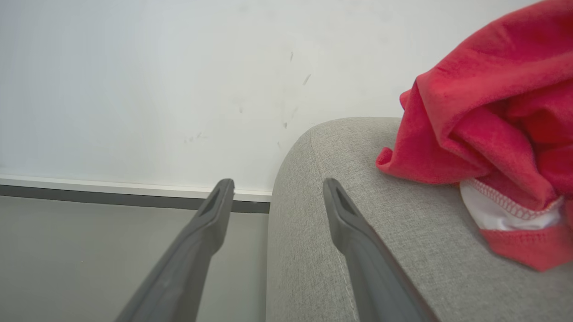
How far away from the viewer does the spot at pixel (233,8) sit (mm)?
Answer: About 361 mm
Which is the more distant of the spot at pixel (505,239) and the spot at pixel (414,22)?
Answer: The spot at pixel (414,22)
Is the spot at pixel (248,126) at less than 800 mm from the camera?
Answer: Yes
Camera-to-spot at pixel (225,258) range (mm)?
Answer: About 453 mm
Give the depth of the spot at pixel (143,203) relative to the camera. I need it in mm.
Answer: About 537 mm
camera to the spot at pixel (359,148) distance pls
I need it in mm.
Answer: About 217 mm
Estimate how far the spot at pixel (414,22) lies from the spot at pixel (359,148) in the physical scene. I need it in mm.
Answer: About 297 mm
